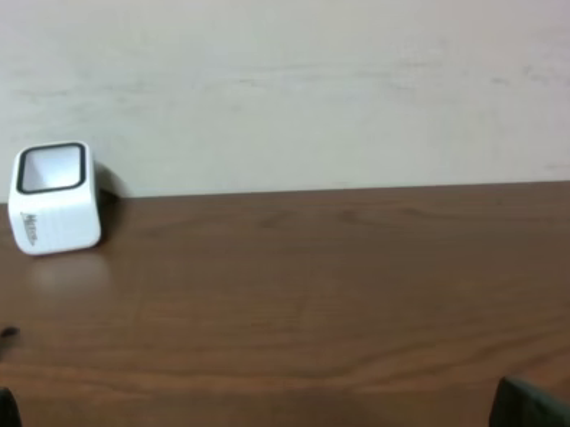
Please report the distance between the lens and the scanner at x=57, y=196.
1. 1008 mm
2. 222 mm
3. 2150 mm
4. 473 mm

4

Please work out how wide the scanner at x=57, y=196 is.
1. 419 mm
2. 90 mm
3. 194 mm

2

